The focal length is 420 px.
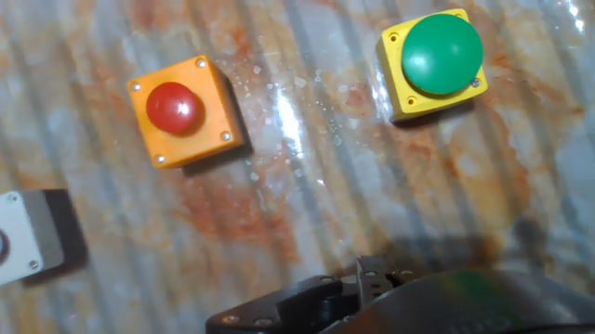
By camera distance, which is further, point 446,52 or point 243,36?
point 243,36

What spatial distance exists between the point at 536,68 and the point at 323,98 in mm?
202

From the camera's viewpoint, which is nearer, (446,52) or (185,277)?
(446,52)

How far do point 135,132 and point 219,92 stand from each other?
0.121m

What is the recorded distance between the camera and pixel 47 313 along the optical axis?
1.382 ft

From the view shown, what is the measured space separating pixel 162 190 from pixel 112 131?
7.8cm

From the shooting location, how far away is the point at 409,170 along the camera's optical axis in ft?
1.329

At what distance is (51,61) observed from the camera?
427 mm

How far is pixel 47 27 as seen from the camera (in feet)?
1.402

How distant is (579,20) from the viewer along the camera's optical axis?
39.6 cm

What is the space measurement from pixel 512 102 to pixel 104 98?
0.398 m

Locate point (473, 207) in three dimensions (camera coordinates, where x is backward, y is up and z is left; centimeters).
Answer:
(-40.2, -3.7, -16.2)

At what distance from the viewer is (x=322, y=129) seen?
1.346 feet

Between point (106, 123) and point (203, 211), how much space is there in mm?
131

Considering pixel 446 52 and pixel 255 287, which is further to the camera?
pixel 255 287

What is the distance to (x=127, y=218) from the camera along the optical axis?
16.49 inches

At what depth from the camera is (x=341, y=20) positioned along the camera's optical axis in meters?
0.410

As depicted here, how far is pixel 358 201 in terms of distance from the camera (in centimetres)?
40.7

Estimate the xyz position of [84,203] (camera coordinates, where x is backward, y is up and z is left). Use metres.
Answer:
(-0.421, -0.035, 0.219)

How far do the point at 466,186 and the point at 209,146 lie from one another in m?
0.242

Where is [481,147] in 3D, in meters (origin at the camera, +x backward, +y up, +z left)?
(-0.402, 0.020, -0.169)
